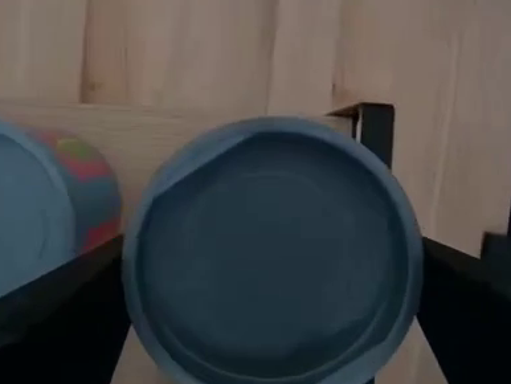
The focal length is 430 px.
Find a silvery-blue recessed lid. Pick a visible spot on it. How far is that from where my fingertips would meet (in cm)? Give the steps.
Where the fingertips would meet: pixel (279, 258), depth ≈ 11.0 cm
Silvery-blue recessed lid: pixel (273, 252), depth ≈ 10.5 cm
Forward = object depth − fingertip depth = 10.5 − 11.0 = -0.5 cm
Right of the fingertips ≈ -0.2 cm
Down from the fingertips ≈ -0.2 cm
Total distance = √(forward² + right² + down²) = √((-0.5)² + (-0.2)² + (-0.2)²) = 0.6 cm
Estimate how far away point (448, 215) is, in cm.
33.7
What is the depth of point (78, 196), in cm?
12.7
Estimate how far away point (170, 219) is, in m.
0.102
